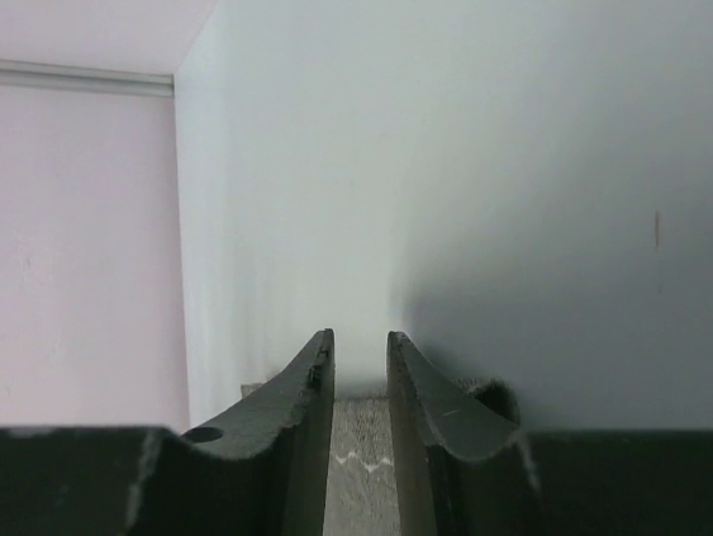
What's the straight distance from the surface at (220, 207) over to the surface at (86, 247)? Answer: Around 430 mm.
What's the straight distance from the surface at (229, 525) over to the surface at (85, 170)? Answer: Around 849 mm.
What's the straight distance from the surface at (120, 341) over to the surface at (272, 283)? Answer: Around 626 mm.
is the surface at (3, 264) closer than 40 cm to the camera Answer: No.
